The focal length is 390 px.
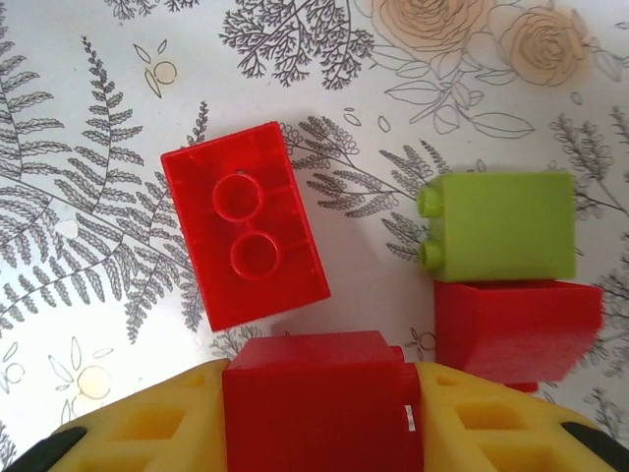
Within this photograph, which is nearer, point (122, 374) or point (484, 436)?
point (484, 436)

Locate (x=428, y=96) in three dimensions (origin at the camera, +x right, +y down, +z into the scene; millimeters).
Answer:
(36, -45, 125)

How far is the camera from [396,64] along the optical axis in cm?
12.5

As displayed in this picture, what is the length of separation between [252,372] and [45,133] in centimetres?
10.2

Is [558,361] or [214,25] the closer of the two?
[558,361]

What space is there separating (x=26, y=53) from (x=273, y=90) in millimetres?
79

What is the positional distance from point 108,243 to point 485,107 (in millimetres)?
129

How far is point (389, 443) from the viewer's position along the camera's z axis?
0.08 meters

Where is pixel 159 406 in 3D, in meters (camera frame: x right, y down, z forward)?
(-0.029, 0.032, 0.071)

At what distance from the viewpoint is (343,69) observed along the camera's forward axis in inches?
4.88

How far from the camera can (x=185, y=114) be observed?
0.399 feet

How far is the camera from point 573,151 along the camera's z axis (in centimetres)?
12.6

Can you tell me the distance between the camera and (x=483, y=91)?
4.95 inches

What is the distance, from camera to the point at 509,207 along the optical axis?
10.9 centimetres

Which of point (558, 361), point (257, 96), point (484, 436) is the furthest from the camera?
point (257, 96)

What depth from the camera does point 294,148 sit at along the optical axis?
0.12 m

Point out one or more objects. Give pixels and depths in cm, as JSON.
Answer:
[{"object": "held red lego", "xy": [320, 398], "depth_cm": 8.1}, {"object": "lime lego", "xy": [502, 225], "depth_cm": 10.9}]

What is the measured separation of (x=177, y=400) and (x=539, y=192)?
4.22 inches
